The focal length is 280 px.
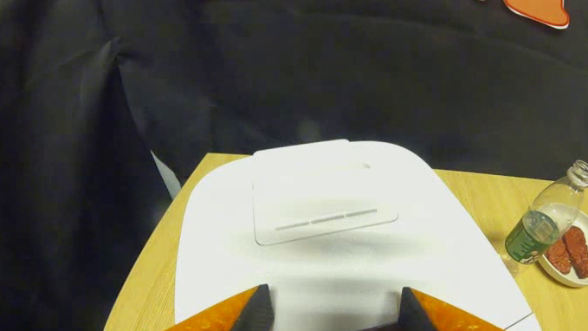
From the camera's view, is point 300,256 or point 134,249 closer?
point 300,256

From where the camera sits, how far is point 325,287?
15.0 centimetres

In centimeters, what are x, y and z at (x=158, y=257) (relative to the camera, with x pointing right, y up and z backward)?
(-23.4, -16.8, -40.7)

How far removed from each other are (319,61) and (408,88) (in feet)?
0.588

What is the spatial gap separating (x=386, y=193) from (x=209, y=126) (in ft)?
2.116

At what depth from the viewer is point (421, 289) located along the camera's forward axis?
0.132m

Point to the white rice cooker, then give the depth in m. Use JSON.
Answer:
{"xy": [335, 252], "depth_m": 0.167}

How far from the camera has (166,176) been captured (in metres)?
0.907

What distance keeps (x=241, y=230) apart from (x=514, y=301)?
198mm

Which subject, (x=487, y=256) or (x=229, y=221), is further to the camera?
(x=229, y=221)

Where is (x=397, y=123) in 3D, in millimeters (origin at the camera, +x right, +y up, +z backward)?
(210, 101, -534)

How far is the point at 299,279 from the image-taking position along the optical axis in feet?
0.517

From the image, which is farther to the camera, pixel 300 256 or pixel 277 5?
pixel 277 5

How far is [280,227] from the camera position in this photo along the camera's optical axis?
0.638 ft

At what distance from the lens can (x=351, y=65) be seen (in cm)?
48.4

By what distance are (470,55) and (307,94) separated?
33.3 cm

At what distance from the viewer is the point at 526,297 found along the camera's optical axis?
0.237 meters

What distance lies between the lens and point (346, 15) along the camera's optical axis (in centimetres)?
41.8
